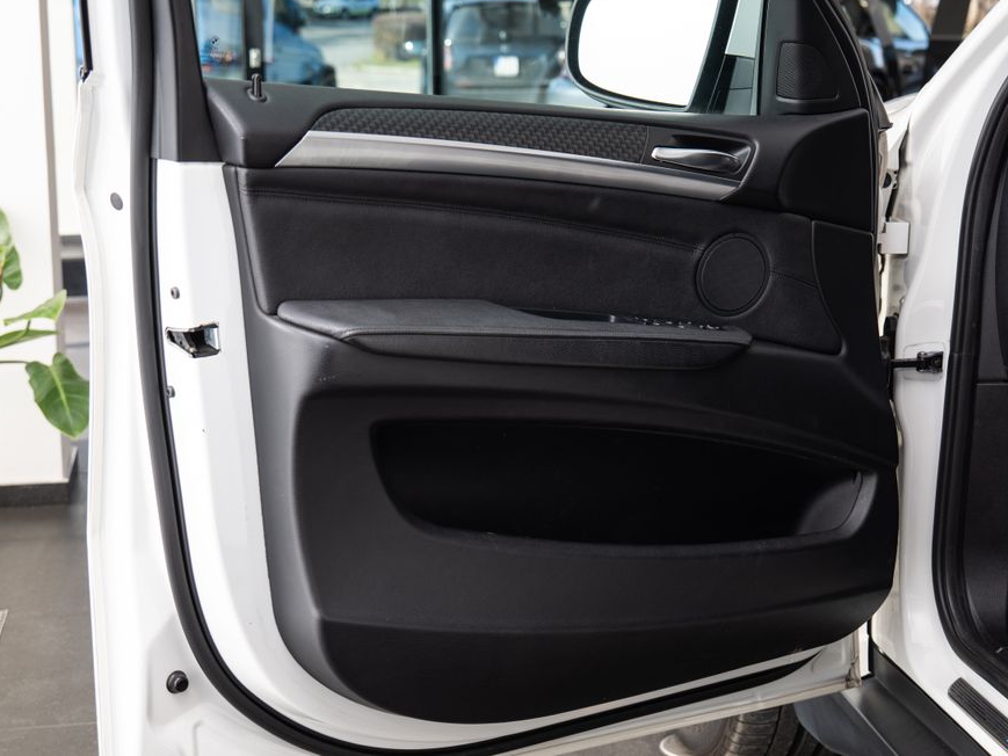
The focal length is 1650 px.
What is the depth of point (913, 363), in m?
2.25
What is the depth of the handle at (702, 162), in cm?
209.7
